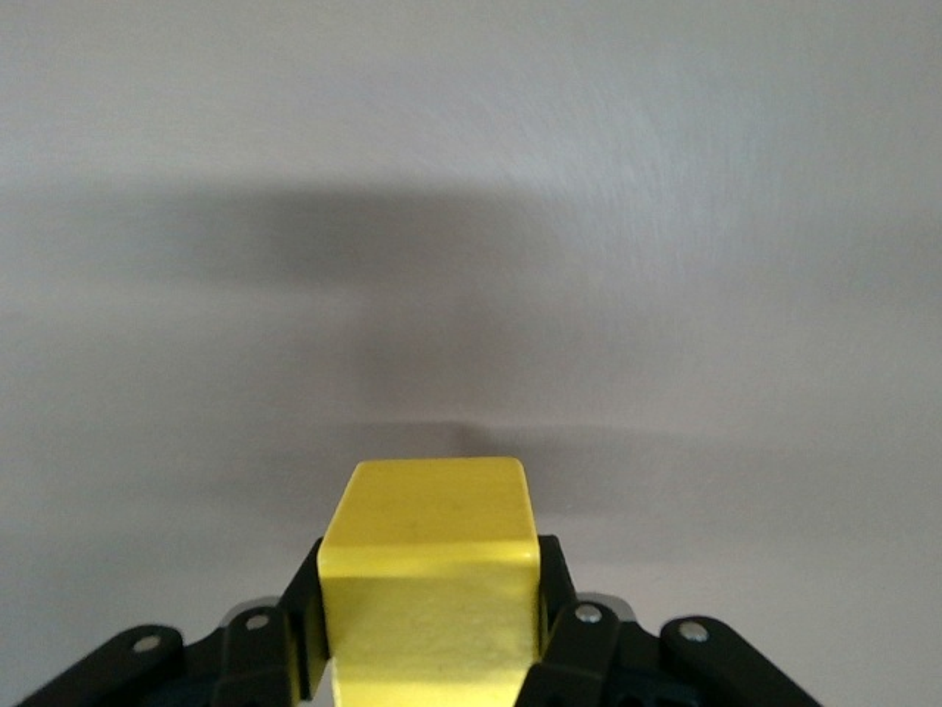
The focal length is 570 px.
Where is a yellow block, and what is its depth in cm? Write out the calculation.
Position in the image: (430, 551)
Opposite edges: (321, 582), (537, 582)
Size in the image = 537 - 321 = 216 px
Physical size ~ 4.9 cm
Distance from the camera = focal length * physical size / size in the image = 570 * 4.9 / 216 = 12.9 cm
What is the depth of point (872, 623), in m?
0.23
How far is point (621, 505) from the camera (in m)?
0.21
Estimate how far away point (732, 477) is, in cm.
20.8
